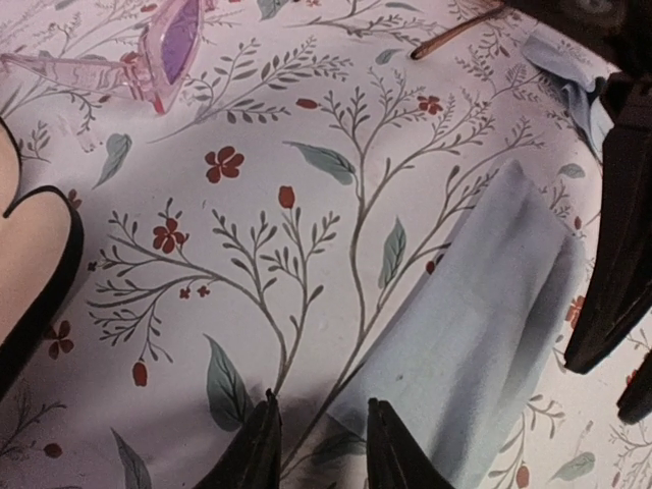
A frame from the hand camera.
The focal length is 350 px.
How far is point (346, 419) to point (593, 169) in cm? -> It comes to 19.9 cm.
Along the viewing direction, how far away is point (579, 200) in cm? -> It's 15.4 cm away.
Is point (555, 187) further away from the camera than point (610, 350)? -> yes
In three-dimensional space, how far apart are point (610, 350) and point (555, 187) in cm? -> Best guess: 9.5 cm.
